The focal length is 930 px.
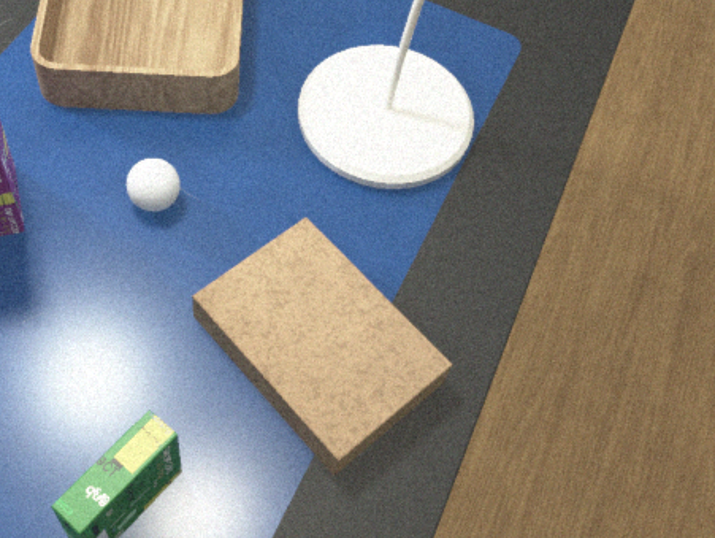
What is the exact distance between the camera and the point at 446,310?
29.38 inches

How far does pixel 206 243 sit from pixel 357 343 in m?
0.157

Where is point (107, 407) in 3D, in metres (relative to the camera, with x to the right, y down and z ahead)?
(-0.182, 0.100, 0.671)

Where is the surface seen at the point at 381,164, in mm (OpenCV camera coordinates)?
(20, -88, 788)

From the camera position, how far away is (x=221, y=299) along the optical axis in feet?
2.254

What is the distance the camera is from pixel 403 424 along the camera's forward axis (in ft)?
2.277

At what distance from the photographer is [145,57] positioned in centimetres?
83.4

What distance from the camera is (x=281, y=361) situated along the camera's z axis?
66.9cm

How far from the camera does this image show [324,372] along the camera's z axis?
26.32 inches

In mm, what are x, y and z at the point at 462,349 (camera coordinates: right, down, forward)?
(81, 62, 731)

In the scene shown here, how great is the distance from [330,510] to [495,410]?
0.787 metres

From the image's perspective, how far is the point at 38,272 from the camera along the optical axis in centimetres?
71.8

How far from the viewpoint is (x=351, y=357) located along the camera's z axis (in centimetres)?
67.7

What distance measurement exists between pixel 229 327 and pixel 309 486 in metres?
0.126

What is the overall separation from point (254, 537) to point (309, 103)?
0.370 meters

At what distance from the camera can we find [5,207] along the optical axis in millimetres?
698
